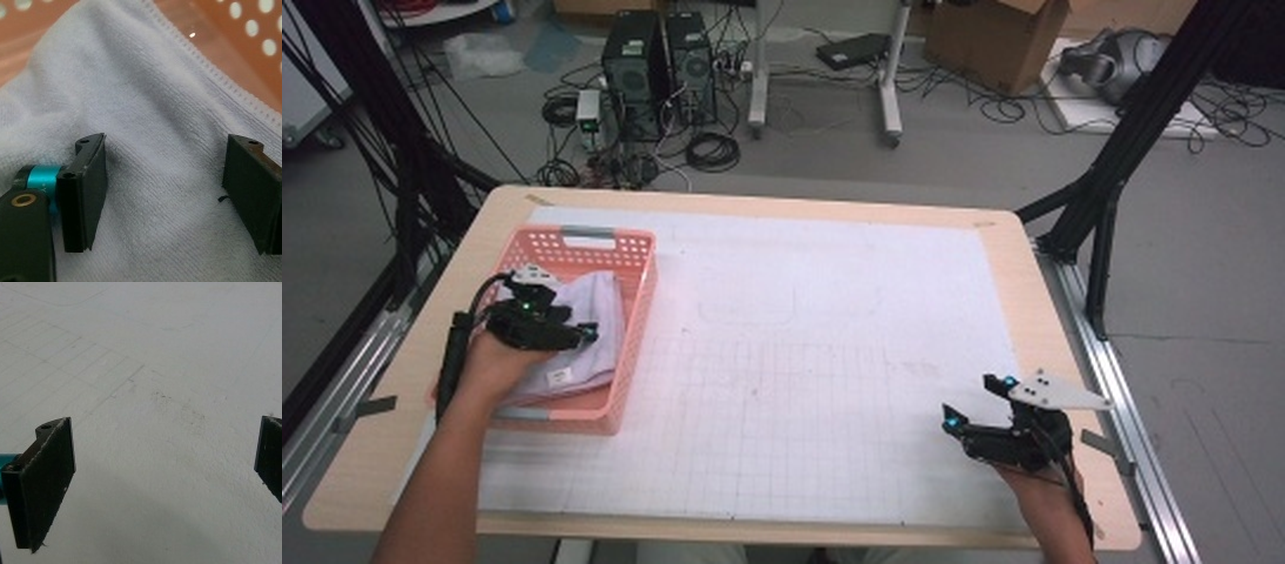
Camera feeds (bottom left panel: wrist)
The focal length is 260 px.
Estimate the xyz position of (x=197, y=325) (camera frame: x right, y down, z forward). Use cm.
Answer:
(6.1, -10.5, 27.4)

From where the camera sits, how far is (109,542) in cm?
13.3

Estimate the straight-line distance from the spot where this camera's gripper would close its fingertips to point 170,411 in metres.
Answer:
0.083

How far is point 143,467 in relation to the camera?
162 mm

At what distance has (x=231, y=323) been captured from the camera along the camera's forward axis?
0.910 ft

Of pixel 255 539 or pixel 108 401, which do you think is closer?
pixel 255 539

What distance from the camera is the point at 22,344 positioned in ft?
0.818

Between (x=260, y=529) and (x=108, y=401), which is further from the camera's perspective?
(x=108, y=401)

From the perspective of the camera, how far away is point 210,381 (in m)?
0.216

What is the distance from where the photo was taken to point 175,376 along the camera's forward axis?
219 millimetres

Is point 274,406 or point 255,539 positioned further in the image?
point 274,406

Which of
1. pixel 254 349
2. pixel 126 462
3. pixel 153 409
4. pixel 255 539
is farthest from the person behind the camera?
pixel 254 349

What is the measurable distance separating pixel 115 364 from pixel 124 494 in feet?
0.404

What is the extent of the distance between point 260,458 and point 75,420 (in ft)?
0.420

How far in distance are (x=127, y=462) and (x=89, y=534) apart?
0.048m

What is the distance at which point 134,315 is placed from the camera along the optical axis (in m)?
0.288

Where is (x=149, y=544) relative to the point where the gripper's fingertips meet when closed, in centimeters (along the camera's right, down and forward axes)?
(-0.3, 5.7, 2.0)

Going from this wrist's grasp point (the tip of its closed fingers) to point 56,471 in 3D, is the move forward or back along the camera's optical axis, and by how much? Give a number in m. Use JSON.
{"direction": "back", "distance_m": 0.026}

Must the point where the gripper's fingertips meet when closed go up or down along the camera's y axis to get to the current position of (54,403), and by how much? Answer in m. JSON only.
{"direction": "up", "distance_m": 0.021}

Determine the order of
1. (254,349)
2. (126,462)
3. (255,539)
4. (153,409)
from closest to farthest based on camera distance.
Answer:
(255,539) < (126,462) < (153,409) < (254,349)

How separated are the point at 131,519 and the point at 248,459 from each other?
0.085 meters

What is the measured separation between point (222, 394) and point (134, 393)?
0.232 feet

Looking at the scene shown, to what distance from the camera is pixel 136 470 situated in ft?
0.527

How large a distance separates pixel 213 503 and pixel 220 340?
17.3cm

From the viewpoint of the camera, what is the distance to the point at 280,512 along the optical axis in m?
0.144

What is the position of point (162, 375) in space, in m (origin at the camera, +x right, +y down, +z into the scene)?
(0.019, -0.041, 0.220)

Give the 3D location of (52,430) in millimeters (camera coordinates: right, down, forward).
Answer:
(-31, 3, 89)
